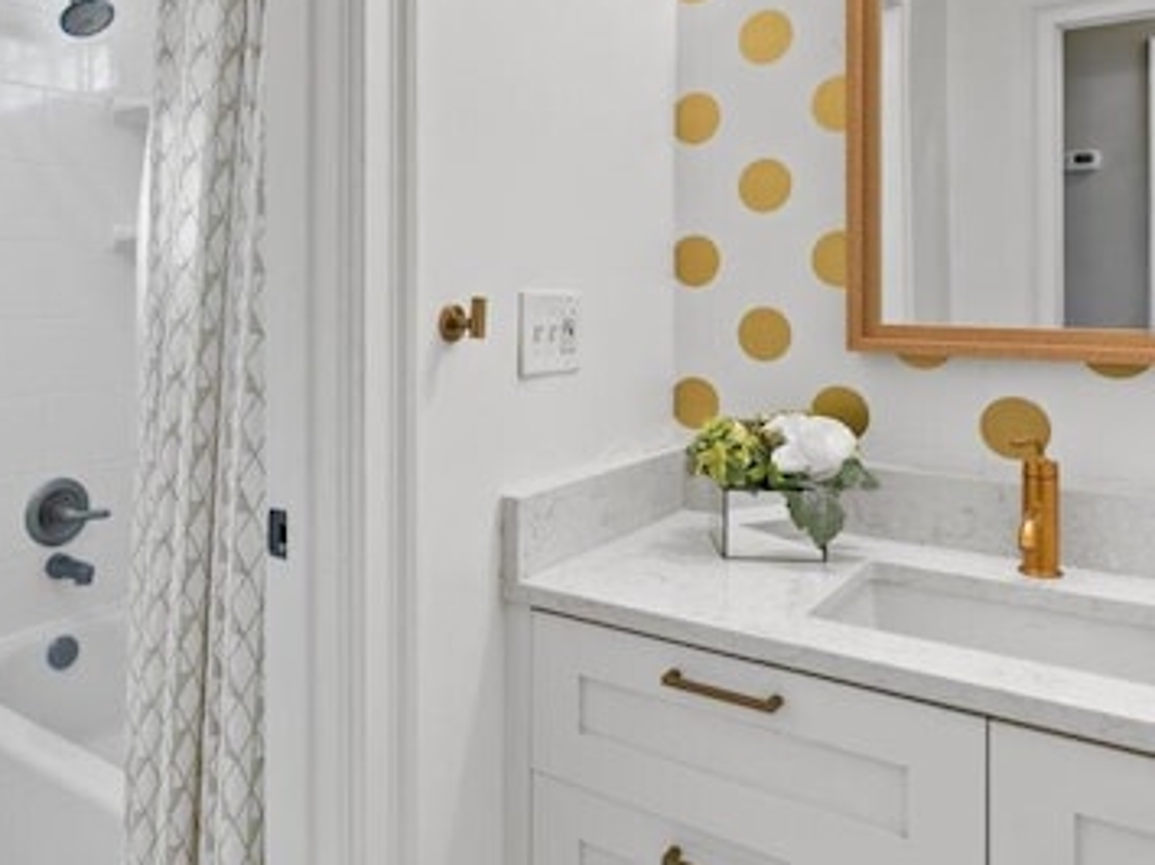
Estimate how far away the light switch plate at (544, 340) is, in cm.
137.1
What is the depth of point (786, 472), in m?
1.39
